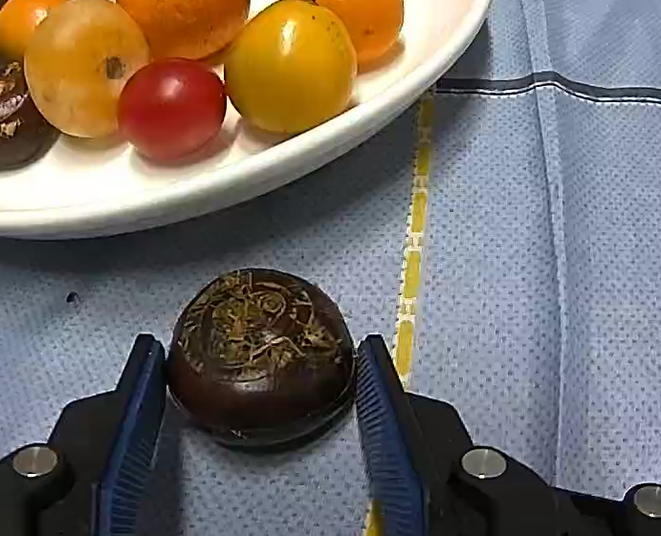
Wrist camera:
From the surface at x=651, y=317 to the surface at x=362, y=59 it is 11.3cm.
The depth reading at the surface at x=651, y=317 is 13.7cm.
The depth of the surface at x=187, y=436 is 13.1cm.
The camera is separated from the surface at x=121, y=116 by 15.8cm.
